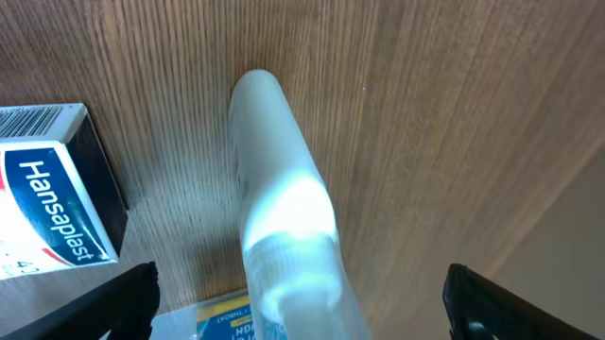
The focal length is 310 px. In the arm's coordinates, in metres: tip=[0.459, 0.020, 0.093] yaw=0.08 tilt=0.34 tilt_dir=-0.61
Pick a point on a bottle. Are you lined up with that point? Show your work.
Bottle: pixel (303, 301)
Spot straight below the gripper: (252, 117)
Error right in the image ≈ -0.002 m
Error up in the image ≈ 0.009 m (as if seen from straight overhead; perspective puts the point's pixel below the landing spot)
Image right, in the arm's axes = (cos(yaw), sin(yaw)) = (cos(0.08), sin(0.08)) = (0.997, 0.080)
Image up, in the arm's axes = (-sin(yaw), cos(yaw)) = (-0.080, 0.997)
Move = error right × image right + error up × image up = -0.002 × (0.997, 0.080) + 0.009 × (-0.080, 0.997) = (-0.003, 0.009) m
Goal = tip + move = (0.459, 0.020) + (-0.003, 0.009) = (0.456, 0.029) m
Distance to move = √((-0.003)² + 0.009²) = 0.009 m
Lined up (within 0.02 m)? 0.009 < 0.02, so yes
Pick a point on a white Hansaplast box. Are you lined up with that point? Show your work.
White Hansaplast box: pixel (61, 203)
Spot straight below the gripper: (252, 117)
Error right in the image ≈ -0.092 m
Error up in the image ≈ -0.011 m
Image right, in the arm's axes = (cos(yaw), sin(yaw)) = (cos(0.08), sin(0.08)) = (0.997, 0.080)
Image up, in the arm's axes = (-sin(yaw), cos(yaw)) = (-0.080, 0.997)
Move = error right × image right + error up × image up = -0.092 × (0.997, 0.080) + (-0.011) × (-0.080, 0.997) = (-0.091, -0.018) m
Goal = tip + move = (0.459, 0.020) + (-0.091, -0.018) = (0.368, 0.002) m
Distance to move = √((-0.091)² + (-0.018)²) = 0.093 m
Lined up (within 0.02 m)? 0.093 ≥ 0.02, so no
